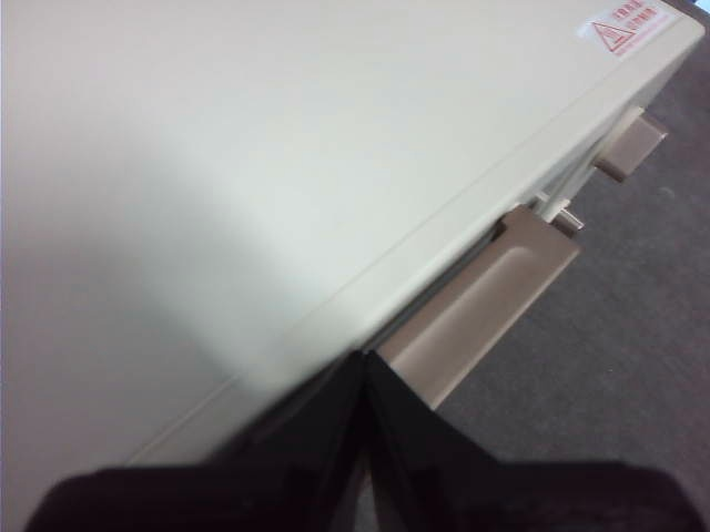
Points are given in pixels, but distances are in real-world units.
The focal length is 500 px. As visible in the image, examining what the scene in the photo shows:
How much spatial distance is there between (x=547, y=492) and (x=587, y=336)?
1.175ft

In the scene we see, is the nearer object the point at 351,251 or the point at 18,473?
the point at 18,473

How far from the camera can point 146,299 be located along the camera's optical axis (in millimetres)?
129

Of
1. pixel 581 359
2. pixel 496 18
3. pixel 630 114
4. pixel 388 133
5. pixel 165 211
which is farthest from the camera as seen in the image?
pixel 581 359

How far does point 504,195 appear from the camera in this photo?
0.525 ft

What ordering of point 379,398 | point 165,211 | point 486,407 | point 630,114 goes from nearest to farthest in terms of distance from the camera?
point 379,398
point 165,211
point 630,114
point 486,407

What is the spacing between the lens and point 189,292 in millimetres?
131

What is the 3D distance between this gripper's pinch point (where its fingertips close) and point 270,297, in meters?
0.034

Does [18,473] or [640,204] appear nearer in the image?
[18,473]

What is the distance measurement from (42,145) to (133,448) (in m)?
0.096

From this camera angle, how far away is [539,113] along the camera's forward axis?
181 mm

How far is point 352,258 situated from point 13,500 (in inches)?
3.68

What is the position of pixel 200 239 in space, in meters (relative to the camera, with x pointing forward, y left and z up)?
(0.139, 0.045, 0.007)

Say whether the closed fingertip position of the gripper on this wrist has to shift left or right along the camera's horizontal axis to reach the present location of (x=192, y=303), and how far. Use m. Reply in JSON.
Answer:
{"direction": "left", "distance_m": 0.045}

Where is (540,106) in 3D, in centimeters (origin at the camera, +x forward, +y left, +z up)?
(18.3, -6.4, 5.8)

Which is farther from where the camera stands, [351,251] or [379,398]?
[351,251]

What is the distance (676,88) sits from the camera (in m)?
0.555

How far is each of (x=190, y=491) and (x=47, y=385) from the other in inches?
3.23

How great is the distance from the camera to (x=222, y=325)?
0.417 feet

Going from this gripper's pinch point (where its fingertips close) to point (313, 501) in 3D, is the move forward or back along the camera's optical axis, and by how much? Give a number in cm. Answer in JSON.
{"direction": "back", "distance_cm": 5.3}

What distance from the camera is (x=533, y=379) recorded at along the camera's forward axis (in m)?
0.354

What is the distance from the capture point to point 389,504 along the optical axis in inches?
3.64

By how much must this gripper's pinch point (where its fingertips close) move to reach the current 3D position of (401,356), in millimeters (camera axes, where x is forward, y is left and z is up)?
(20, -10, 4)

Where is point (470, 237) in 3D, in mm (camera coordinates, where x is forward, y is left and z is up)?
(152, -33, 9)

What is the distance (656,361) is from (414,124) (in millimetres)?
310

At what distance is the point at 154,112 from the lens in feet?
0.522
